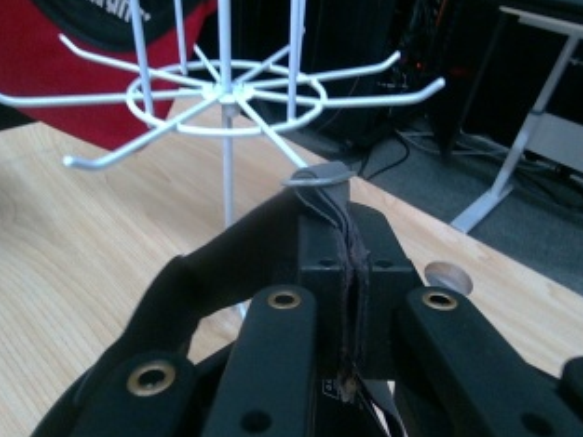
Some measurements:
depth of pixel (351, 116)
Tell me briefly. Answer: 168.9 cm, roughly.
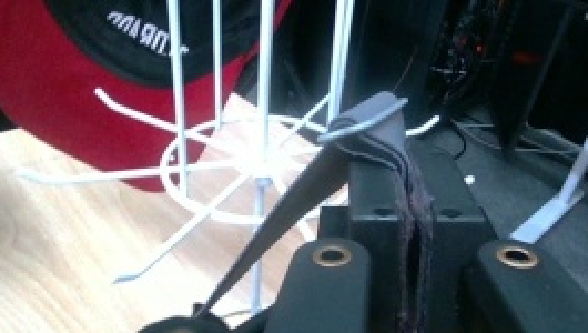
depth of pixel (564, 149)
Tell me briefly. Answer: 186.8 cm, roughly.
